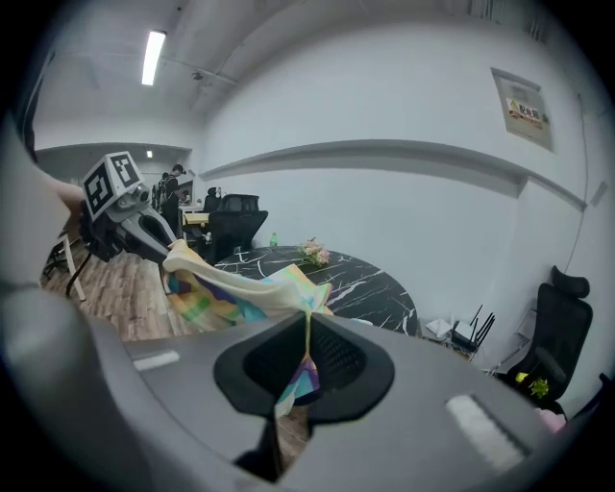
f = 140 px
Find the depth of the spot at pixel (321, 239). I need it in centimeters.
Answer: About 127.1 centimeters
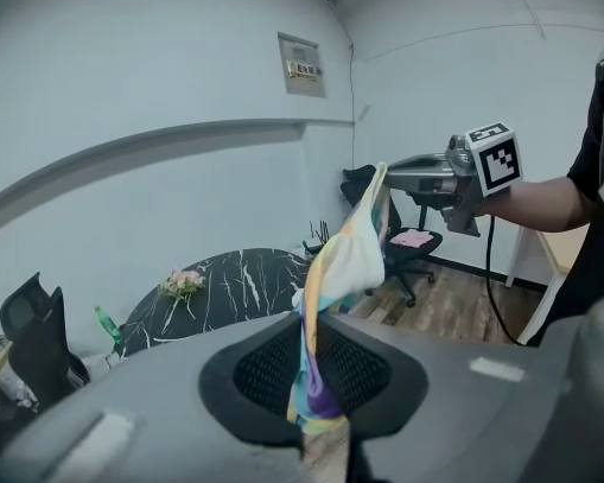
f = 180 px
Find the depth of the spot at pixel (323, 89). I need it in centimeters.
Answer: About 125.3 centimeters
